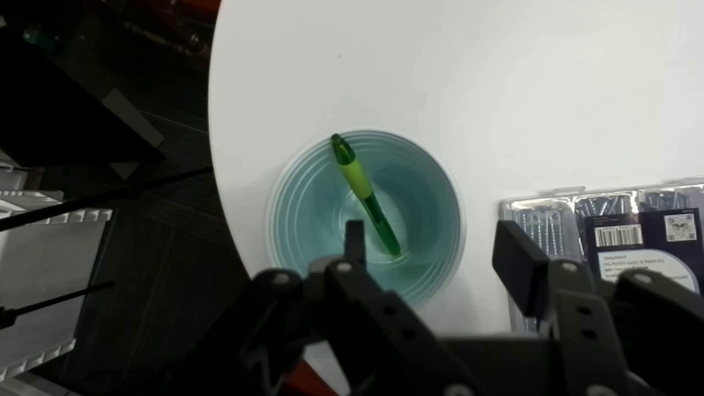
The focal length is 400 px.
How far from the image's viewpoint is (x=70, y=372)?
1111mm

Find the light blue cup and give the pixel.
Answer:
[432, 204]

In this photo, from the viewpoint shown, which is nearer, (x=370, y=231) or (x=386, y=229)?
(x=386, y=229)

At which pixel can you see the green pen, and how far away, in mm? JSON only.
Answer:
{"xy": [359, 179], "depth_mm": 208}

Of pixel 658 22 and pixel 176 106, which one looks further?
pixel 176 106

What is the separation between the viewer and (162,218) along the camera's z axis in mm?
1088

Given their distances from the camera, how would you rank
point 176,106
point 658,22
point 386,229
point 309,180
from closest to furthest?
point 309,180 < point 386,229 < point 658,22 < point 176,106

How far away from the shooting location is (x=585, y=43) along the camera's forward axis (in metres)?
0.29

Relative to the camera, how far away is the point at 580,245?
0.891ft

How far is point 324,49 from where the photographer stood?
31.4 centimetres

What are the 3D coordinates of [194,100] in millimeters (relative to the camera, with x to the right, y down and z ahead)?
(-425, -260, 1068)

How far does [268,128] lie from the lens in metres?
0.32

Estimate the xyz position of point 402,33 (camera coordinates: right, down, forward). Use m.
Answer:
(0.036, -0.125, 0.306)

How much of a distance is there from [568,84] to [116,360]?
125.0cm

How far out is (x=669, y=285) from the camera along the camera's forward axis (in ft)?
0.37

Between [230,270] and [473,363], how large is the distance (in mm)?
1044

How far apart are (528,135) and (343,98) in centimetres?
13.8

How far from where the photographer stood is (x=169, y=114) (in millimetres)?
1076

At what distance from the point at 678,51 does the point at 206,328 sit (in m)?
1.09
